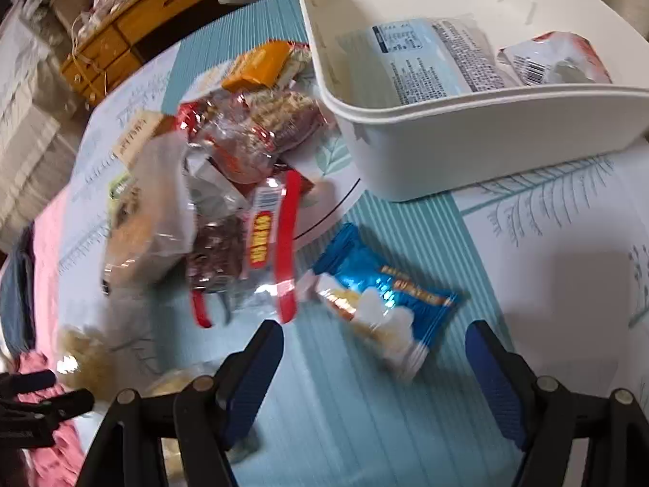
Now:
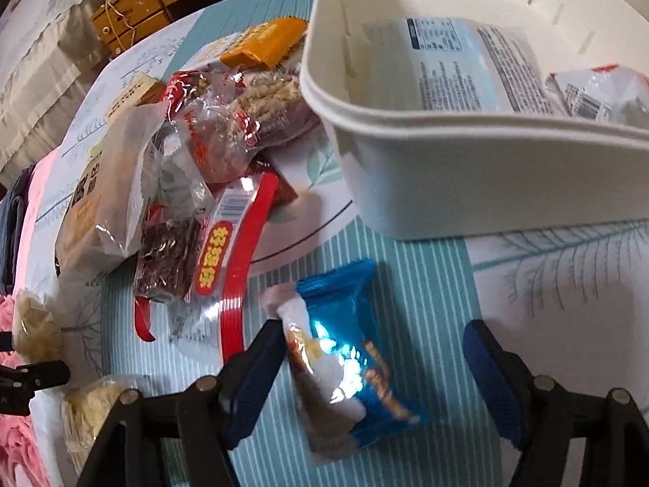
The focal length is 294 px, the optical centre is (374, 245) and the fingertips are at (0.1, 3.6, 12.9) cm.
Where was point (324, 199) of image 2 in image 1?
[336, 183]
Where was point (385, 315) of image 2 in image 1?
[402, 260]
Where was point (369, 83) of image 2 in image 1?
[353, 87]
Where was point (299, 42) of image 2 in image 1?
[285, 62]
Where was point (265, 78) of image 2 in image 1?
[263, 96]
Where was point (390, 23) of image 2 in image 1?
[360, 34]
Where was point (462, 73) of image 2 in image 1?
[425, 66]
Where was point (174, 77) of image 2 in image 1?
[183, 108]
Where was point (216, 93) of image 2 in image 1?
[227, 115]
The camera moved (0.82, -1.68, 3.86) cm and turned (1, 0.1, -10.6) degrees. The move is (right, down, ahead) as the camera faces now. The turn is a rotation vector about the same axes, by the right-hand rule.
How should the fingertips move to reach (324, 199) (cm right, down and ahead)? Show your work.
Match in image 1: (336, 183)
Lens distortion: small
Corrected for the turn = (336, 183) rotated by (-1, -0.1, 10.6) degrees = (347, 182)
Parallax in x = 347 - 324 = 23 px
Pixels from centre = 347 - 374 = -27 px
Depth = (focal length × move right - pixels from centre × move ahead) / parallax = (294 × 0.82 - (-27) × 3.86) / 23 = (241.08 - (-104.22)) / 23 = 345.3 / 23 = 15.0 cm
Right of the camera = (x - centre x) × depth / focal length = (324 - 374) × 15.0 / 294 = -2.6 cm
Down from the camera = (y - centre y) × depth / focal length = (199 - 245) × 15.0 / 294 = -2.3 cm
From the fingertips = (right, down, depth) - fingertips = (-2.6, -2.3, 15.0) - (0.1, 3.6, 12.9) = (-2.7, -5.9, 2.1) cm
Would closing now pinch that exact spot? no
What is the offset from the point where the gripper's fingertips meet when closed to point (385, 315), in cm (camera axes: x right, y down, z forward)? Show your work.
Match in image 1: (402, 260)
Lens distortion: small
Corrected for the turn = (402, 260) rotated by (-1, -0.1, 10.6) degrees = (398, 270)
Parallax in y = 270 - 315 = -45 px
Pixels from centre = 270 - 245 = 25 px
Depth = (focal length × move down - pixels from centre × move ahead) / parallax = (294 × (-1.68) - 25 × 3.86) / (-45) = (-493.92 - 96.5) / (-45) = -590.42 / (-45) = 13.1 cm
Right of the camera = (x - centre x) × depth / focal length = (385 - 374) × 13.1 / 294 = 0.5 cm
Down from the camera = (y - centre y) × depth / focal length = (315 - 245) × 13.1 / 294 = 3.1 cm
From the fingertips = (right, down, depth) - fingertips = (0.5, 3.1, 13.1) - (0.1, 3.6, 12.9) = (0.4, -0.5, 0.2) cm
Would closing now pinch that exact spot? yes
